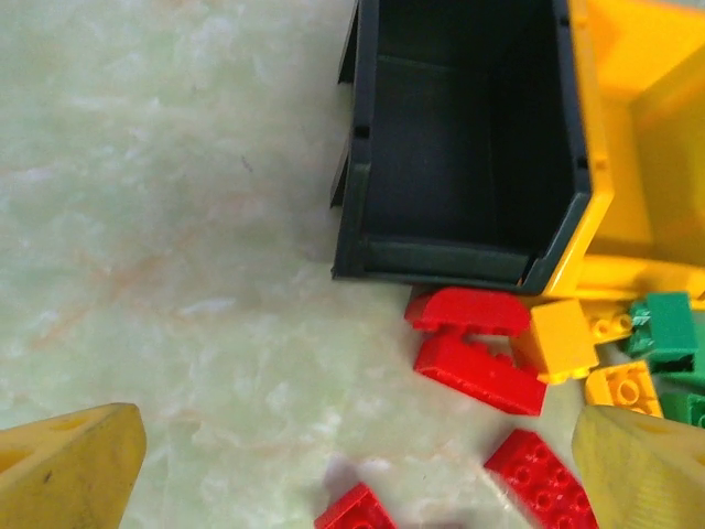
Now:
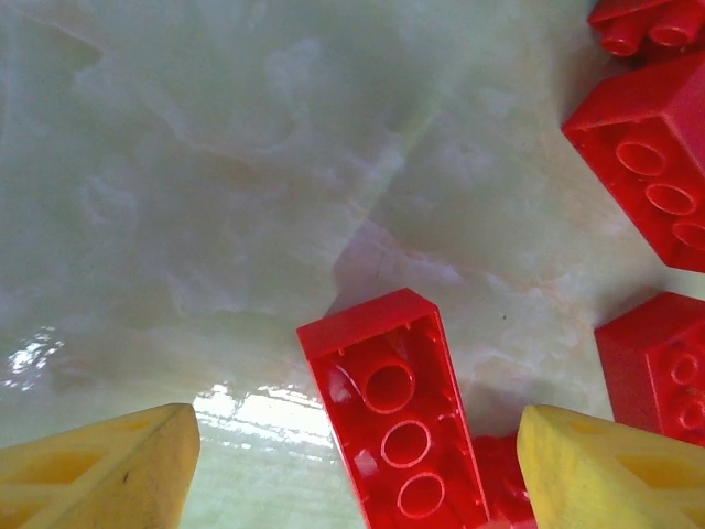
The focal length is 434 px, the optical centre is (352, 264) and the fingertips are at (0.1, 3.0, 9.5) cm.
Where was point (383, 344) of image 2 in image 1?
[354, 515]
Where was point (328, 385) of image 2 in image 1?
out of view
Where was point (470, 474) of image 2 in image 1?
out of view
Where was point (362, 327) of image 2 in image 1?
[340, 509]
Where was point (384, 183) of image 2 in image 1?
[334, 431]
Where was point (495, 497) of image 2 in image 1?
out of view
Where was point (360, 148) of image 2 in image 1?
[318, 420]
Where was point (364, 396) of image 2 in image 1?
out of view
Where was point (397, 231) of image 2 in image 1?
[348, 452]
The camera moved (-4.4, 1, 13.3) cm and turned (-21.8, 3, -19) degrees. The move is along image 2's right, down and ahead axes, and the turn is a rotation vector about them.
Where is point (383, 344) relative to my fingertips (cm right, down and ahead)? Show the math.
Match in image 1: (354, 515)
Lens distortion: small
With the camera's turn undone = (354, 515) rotated by (21.8, -3, 19) degrees = (286, 316)
Shift in x = 286 - 383 = -97 px
Pixels from centre = 286 - 352 = -66 px
Depth = (focal length * move right - pixels from centre * move ahead) / shift = (434 * (-4.4) - (-66) * 13.3) / (-97) = (-1909.6 - (-877.8)) / (-97) = -1031.8 / (-97) = 10.6 cm
Right of the camera = (x - centre x) * depth / focal length = (383 - 352) * 10.6 / 434 = 0.8 cm
Down from the camera = (y - centre y) * depth / focal length = (344 - 264) * 10.6 / 434 = 2.0 cm
From the fingertips = (right, down, depth) - fingertips = (0.8, 2.0, 10.6) - (0.1, 3.0, 9.5) = (0.7, -1.0, 1.1) cm
Between the fingers? maybe
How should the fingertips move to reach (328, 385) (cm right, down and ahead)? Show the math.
Match in image 1: out of view, so can't triangulate
Estimated depth ≈ 10.0 cm
Right of the camera = (x - centre x) * depth / focal length = (328 - 352) * 10.0 / 434 = -0.6 cm
Down from the camera = (y - centre y) * depth / focal length = (385 - 264) * 10.0 / 434 = 2.8 cm
From the fingertips = (right, down, depth) - fingertips = (-0.6, 2.8, 10.0) - (0.1, 3.0, 9.5) = (-0.7, -0.2, 0.5) cm
Between the fingers? yes
